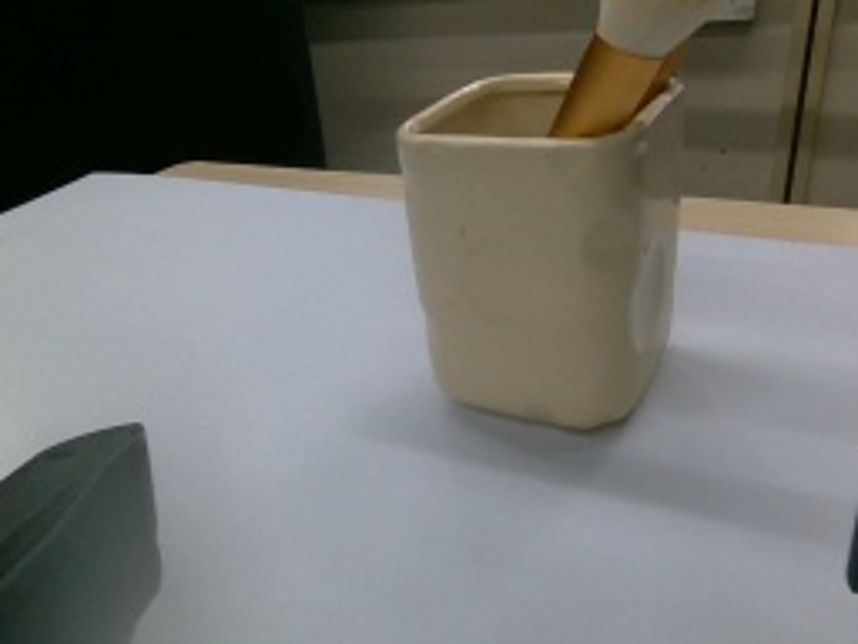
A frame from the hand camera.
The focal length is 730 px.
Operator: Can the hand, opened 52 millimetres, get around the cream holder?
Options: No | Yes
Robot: No
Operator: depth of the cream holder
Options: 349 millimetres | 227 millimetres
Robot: 227 millimetres
